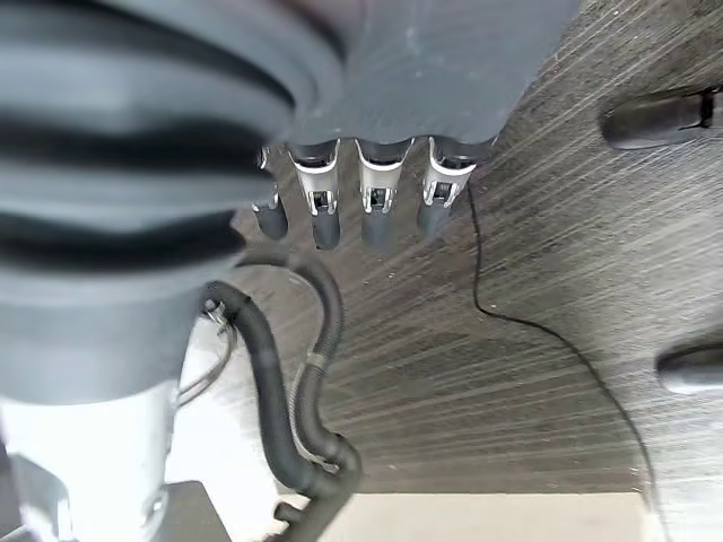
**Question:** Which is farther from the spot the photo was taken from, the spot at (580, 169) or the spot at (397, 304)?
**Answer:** That would be the spot at (397, 304).

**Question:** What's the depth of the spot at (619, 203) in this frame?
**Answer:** About 19.9 inches.

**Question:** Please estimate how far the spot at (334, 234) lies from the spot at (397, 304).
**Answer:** It comes to 23.0 inches.

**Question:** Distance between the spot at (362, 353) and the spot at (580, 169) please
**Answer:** My estimate is 21.9 inches.

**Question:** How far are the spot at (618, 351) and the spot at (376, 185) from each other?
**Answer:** Approximately 23.6 inches.

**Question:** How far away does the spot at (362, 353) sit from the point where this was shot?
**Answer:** It's 33.5 inches away.

